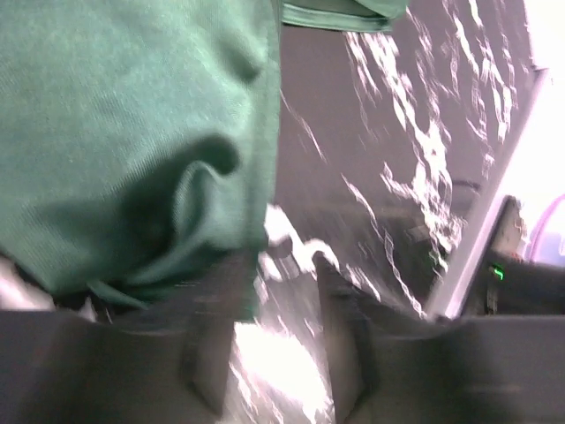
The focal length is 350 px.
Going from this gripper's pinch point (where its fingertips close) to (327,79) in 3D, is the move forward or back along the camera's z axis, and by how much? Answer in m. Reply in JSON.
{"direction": "forward", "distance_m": 0.032}

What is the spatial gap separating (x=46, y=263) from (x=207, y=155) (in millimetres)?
66

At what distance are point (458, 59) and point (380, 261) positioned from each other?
0.18m

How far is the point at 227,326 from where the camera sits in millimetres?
107

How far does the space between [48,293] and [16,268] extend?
12 millimetres

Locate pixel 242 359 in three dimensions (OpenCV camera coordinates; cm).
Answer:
(-1.9, 6.7, 16.1)

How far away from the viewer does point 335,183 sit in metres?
0.19

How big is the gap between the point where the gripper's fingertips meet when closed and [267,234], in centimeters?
1.8

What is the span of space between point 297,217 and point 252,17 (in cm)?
9.2

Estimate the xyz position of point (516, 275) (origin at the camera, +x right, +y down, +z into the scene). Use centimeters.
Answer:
(21.7, 5.6, 31.7)

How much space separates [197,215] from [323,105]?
92mm

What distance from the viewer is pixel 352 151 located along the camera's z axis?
20.0cm

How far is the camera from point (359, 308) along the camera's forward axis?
0.280 feet

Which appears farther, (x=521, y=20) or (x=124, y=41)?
(x=521, y=20)

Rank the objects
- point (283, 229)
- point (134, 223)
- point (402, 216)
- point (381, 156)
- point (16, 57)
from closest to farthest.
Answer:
point (16, 57)
point (134, 223)
point (283, 229)
point (381, 156)
point (402, 216)

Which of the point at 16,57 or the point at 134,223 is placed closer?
the point at 16,57

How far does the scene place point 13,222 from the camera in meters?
0.10

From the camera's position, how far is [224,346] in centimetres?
10.4

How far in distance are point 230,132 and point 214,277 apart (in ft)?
0.21

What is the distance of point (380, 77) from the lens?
21.0 cm

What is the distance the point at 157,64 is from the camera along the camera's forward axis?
4.81 inches

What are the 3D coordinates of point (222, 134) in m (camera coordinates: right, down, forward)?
(-0.024, -0.032, 0.138)

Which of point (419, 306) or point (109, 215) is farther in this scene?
point (419, 306)

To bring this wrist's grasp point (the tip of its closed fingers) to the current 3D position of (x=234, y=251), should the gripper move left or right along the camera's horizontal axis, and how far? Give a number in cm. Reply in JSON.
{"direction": "left", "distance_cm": 1.8}

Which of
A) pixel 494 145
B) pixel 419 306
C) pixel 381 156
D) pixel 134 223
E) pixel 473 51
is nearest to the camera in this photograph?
pixel 134 223

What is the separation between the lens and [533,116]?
41.4cm

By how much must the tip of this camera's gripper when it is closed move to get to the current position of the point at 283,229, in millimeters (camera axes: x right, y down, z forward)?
(2, -12, 21)
